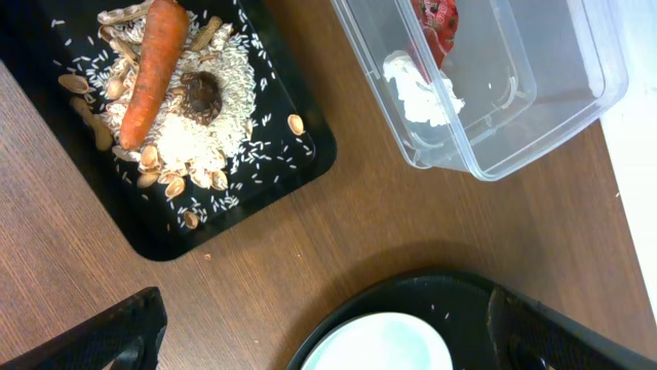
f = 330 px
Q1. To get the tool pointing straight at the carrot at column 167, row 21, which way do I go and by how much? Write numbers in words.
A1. left: five inches and up: three inches

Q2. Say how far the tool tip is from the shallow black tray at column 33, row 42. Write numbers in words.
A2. thirteen inches

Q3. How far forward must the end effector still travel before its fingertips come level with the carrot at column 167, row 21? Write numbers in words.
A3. nine inches

